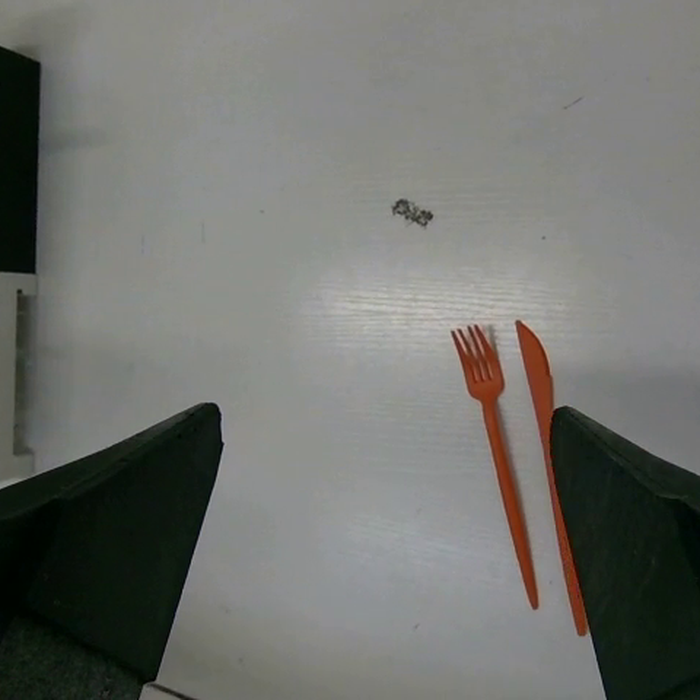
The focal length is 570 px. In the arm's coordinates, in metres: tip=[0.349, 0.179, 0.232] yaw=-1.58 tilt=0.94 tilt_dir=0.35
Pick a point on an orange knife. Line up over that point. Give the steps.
Orange knife: at (533, 353)
Going straight down, the gripper lands at: (549, 376)
Offset right in the image ≈ -0.010 m
Offset up in the image ≈ 0.014 m
Image right, in the arm's axes = (cos(yaw), sin(yaw)) = (cos(-1.58), sin(-1.58)) = (-0.009, -1.000)
Image up, in the arm's axes = (-sin(yaw), cos(yaw)) = (1.000, -0.009)
Move = offset right × image right + offset up × image up = -0.010 × (-0.009, -1.000) + 0.014 × (1.000, -0.009) = (0.014, 0.010) m
Target = tip + move = (0.349, 0.179) + (0.014, 0.010) = (0.363, 0.189) m
Length of the move = √(0.014² + 0.010²) = 0.017 m
Lined up before moving (within 0.02 m)? 0.017 < 0.02, so yes
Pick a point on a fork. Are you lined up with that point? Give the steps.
Fork: at (477, 356)
Going straight down, the gripper lands at: (549, 376)
Offset right in the image ≈ -0.043 m
Offset up in the image ≈ 0.012 m
Image right, in the arm's axes = (cos(yaw), sin(yaw)) = (cos(-1.58), sin(-1.58)) = (-0.009, -1.000)
Image up, in the arm's axes = (-sin(yaw), cos(yaw)) = (1.000, -0.009)
Move = offset right × image right + offset up × image up = -0.043 × (-0.009, -1.000) + 0.012 × (1.000, -0.009) = (0.012, 0.043) m
Target = tip + move = (0.349, 0.179) + (0.012, 0.043) = (0.361, 0.222) m
Length of the move = √(0.012² + 0.043²) = 0.045 m
Lined up (within 0.02 m)? 0.045 ≥ 0.02, so no
